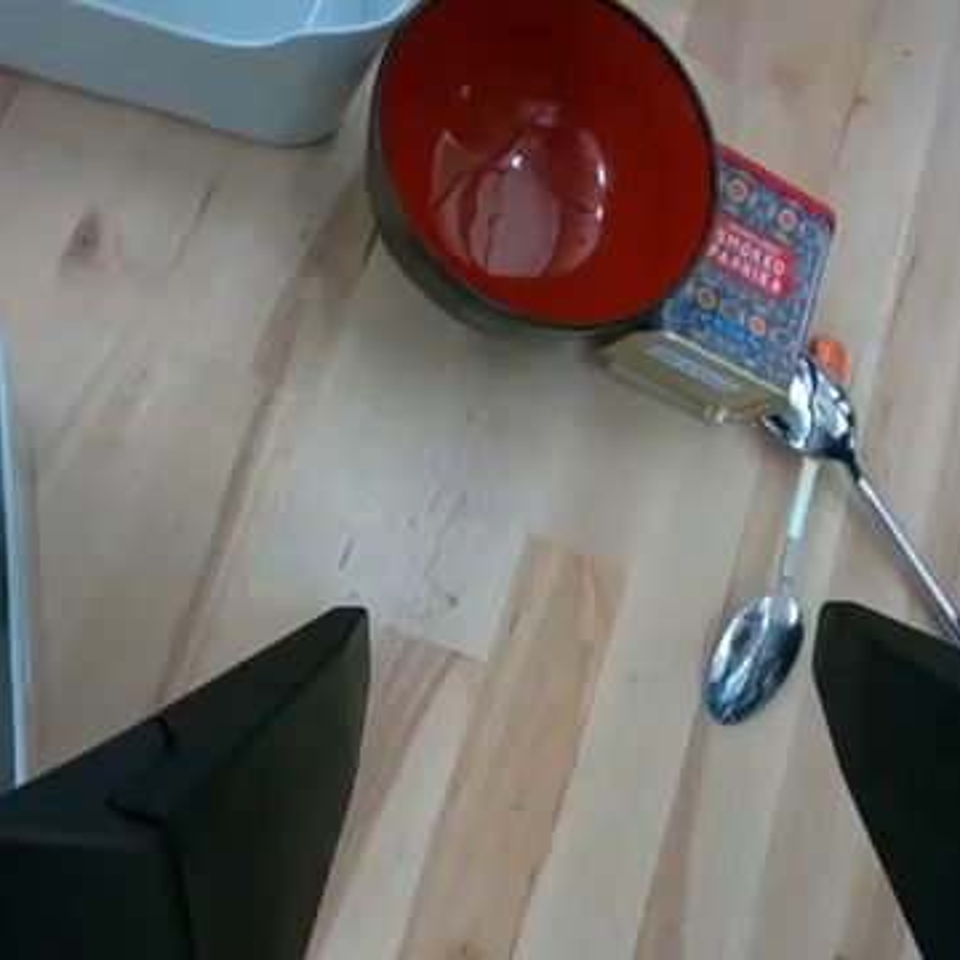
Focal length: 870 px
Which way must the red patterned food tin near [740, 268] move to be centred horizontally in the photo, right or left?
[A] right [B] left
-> B
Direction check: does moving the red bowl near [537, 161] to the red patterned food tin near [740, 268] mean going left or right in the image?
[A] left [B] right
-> B
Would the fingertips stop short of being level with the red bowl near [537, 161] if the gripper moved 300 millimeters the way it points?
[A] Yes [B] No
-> B
